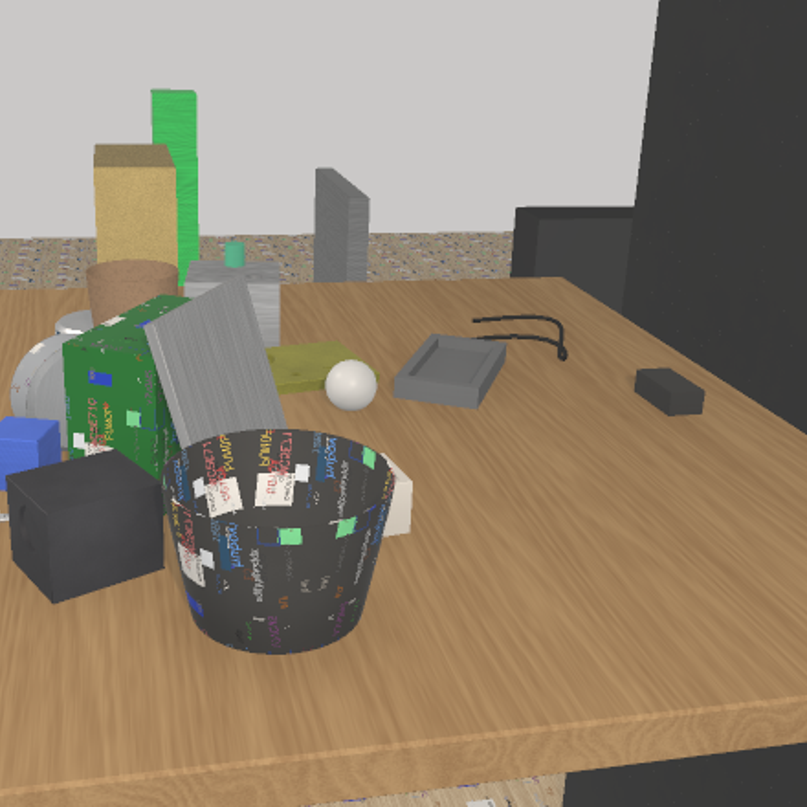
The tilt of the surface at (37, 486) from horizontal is 0 deg.
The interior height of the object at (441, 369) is 0.010 metres.
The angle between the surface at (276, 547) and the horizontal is 81 deg.
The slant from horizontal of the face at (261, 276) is 2 deg.
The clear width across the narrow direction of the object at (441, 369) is 0.056 metres.
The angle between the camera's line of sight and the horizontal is 21 deg.
